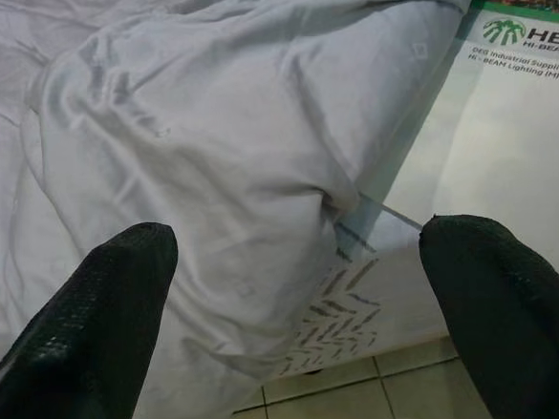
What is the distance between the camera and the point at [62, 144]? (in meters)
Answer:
The distance between the lens and the point at [62, 144] is 0.247 m.
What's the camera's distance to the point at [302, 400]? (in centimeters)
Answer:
The distance between the lens and the point at [302, 400] is 62.4 cm.
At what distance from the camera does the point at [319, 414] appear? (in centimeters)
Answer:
The z-distance from the camera to the point at [319, 414] is 60.9 cm.
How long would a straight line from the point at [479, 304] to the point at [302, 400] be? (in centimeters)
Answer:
From the point at [479, 304] to the point at [302, 400] it is 62.0 cm.
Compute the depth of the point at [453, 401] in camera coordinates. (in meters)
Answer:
From the lens, the point at [453, 401] is about 0.571 m away.
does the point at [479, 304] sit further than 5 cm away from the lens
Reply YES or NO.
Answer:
YES.
